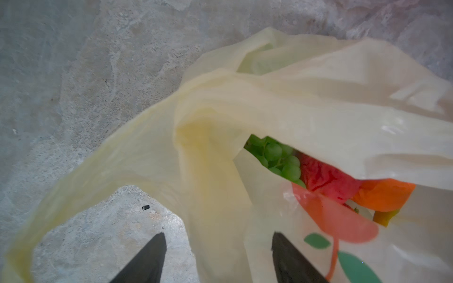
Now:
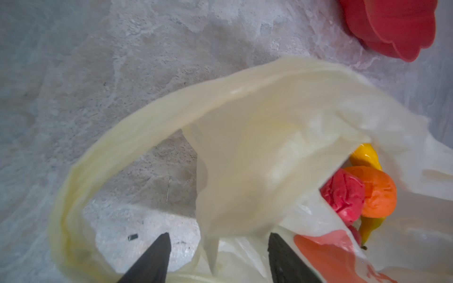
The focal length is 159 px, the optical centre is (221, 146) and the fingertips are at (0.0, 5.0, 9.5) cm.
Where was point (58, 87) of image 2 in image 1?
[72, 89]
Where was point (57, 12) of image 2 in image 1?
[60, 23]
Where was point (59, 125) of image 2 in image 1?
[78, 121]
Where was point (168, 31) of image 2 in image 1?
[154, 16]
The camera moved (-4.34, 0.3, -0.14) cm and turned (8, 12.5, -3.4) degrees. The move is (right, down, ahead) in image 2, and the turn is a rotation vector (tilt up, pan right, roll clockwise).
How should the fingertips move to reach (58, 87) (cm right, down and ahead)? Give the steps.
Same point in image 1: (72, 89)
Lens distortion: small
Without the rotation = (72, 89) rotated by (-8, -12.5, 3.4) degrees = (4, 89)
Disparity in x = 4 − 58 = -54 px
Pixels from centre = 4 − 221 = -217 px
Depth = (focal length × move right − pixels from centre × move ahead) / disparity = (159 × (-4.34) − (-217) × (-0.14)) / (-54) = (-690.06 − 30.38) / (-54) = -720.44 / (-54) = 13.3 cm
Right of the camera ≈ -13.7 cm
Down from the camera ≈ -4.6 cm
From the fingertips = (right, down, depth) − fingertips = (-13.7, -4.6, 13.3) − (0.0, 5.0, 9.5) = (-13.7, -9.6, 3.8) cm
Is that point where the fingertips would close? no
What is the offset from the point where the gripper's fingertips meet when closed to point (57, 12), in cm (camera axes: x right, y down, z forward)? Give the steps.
Same point in image 1: (60, 23)
Lens distortion: small
Without the rotation = (60, 23) rotated by (-8, -12.5, 3.4) degrees = (5, 16)
Disparity in x = 5 − 57 = -52 px
Pixels from centre = 5 − 221 = -216 px
Depth = (focal length × move right − pixels from centre × move ahead) / disparity = (159 × (-4.34) − (-216) × (-0.14)) / (-52) = (-690.06 − 30.24) / (-52) = -720.3 / (-52) = 13.9 cm
Right of the camera ≈ -14.4 cm
Down from the camera ≈ -11.0 cm
From the fingertips = (right, down, depth) − fingertips = (-14.4, -11.0, 13.9) − (0.0, 5.0, 9.5) = (-14.4, -16.0, 4.4) cm
Is that point where the fingertips would close? no
